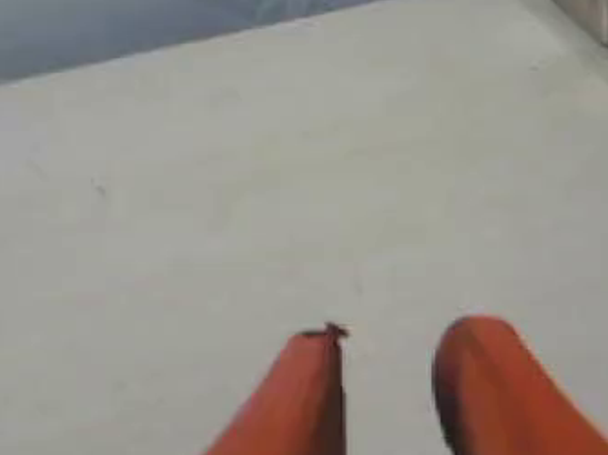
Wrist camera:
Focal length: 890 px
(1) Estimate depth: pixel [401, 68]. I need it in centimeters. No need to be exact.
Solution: 58 centimeters, roughly.
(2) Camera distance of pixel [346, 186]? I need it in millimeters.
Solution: Roughly 485 millimeters from the viewpoint.
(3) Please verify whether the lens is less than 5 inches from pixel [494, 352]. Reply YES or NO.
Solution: YES
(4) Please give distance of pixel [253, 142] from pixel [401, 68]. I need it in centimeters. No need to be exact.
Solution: About 11 centimeters.
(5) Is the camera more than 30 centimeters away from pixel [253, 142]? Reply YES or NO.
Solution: YES
